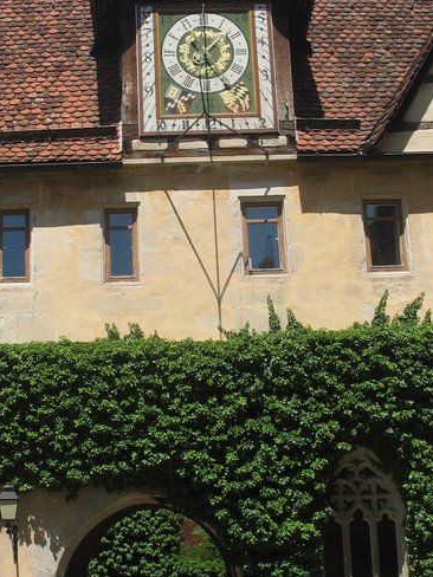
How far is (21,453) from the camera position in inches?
727

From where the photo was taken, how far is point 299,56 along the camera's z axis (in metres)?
22.3

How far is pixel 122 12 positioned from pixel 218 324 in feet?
18.6

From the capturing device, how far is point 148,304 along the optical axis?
19817 mm

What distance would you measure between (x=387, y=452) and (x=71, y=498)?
4.83 metres

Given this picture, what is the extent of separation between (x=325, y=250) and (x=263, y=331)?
177 centimetres

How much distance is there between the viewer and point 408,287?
20.2 metres

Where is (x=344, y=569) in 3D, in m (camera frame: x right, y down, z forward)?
(1.96, 4.28, 18.97)

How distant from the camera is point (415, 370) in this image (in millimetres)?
18924

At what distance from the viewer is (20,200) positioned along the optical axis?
797 inches

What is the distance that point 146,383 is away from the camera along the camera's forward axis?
18666 mm

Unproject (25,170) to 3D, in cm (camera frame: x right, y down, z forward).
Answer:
(-311, -192, 1999)

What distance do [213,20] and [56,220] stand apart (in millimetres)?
4318

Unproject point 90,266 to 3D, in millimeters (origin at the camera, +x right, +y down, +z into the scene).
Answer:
(-2043, -357, 19965)

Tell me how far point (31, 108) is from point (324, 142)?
201 inches

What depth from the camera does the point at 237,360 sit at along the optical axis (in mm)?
18739

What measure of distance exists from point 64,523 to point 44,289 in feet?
12.2

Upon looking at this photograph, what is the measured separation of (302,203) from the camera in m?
20.4
